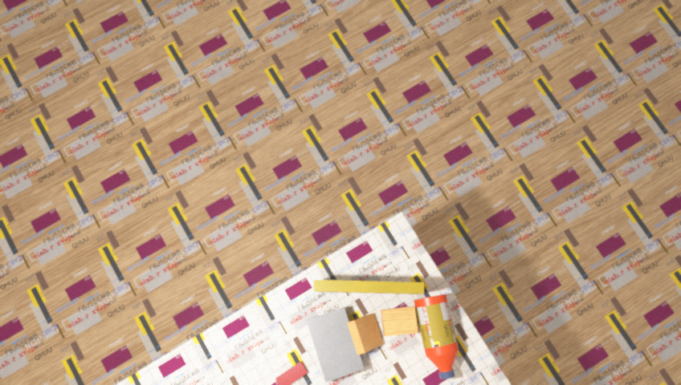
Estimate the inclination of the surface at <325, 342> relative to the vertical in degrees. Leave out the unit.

90

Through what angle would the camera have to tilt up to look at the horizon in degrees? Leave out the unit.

79

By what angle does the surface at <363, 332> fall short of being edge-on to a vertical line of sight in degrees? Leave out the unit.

38

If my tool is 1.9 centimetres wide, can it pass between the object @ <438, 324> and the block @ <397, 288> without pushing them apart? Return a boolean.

false

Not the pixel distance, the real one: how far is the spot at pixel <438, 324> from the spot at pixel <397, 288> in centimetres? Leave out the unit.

12.1

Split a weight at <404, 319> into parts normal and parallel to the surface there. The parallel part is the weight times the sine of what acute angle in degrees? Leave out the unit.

0

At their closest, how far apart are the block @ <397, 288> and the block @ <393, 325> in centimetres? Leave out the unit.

2.5

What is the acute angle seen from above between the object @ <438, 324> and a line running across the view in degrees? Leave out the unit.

79

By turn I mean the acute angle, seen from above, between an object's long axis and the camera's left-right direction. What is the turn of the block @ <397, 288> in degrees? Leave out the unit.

1

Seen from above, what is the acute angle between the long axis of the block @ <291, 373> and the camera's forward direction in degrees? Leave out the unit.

59

